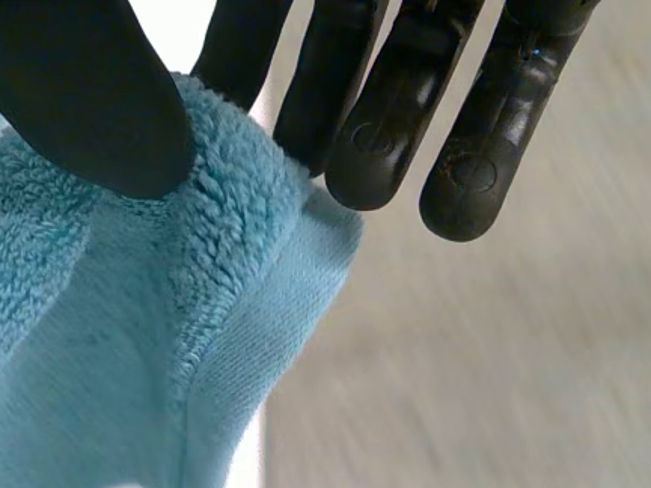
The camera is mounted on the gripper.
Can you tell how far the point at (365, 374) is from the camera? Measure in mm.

That's 604 millimetres.

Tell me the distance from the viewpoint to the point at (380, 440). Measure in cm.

I'd say 57.9 centimetres.

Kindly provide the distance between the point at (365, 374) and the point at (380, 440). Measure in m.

~0.064 metres

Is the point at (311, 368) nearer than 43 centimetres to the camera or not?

no

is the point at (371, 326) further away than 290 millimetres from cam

yes

